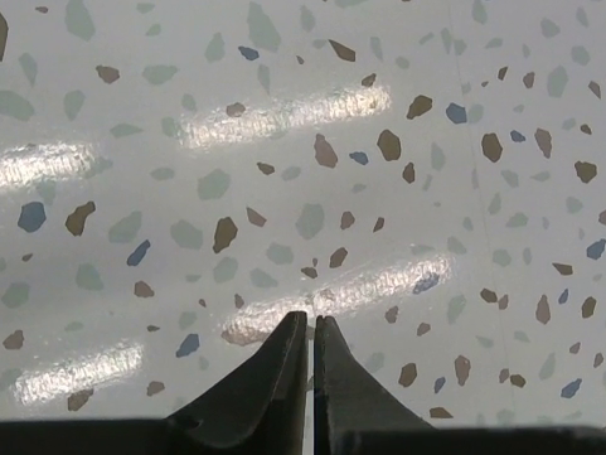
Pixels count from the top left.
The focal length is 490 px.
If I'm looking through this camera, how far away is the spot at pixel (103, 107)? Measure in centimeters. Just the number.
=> 25.9
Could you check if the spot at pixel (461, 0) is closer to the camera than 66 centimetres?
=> yes
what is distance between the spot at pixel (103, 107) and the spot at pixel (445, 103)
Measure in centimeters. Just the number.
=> 19.4
